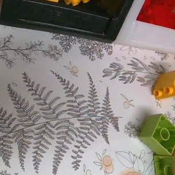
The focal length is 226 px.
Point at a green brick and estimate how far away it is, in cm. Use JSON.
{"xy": [160, 134], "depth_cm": 23.7}
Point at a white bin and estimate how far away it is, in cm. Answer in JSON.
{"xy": [162, 44], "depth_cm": 25.6}
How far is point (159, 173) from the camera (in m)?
0.245
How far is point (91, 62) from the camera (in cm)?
25.5
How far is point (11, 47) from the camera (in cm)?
22.3
